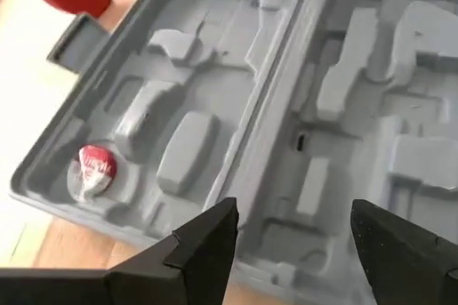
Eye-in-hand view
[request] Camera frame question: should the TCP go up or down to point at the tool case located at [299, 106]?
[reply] up
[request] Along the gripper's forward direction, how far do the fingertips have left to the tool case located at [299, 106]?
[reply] ~7.0cm
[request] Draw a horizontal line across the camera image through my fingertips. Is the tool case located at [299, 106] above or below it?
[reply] above
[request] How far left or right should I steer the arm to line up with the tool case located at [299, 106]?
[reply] right by 0.8cm
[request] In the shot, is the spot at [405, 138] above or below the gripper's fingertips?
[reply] above
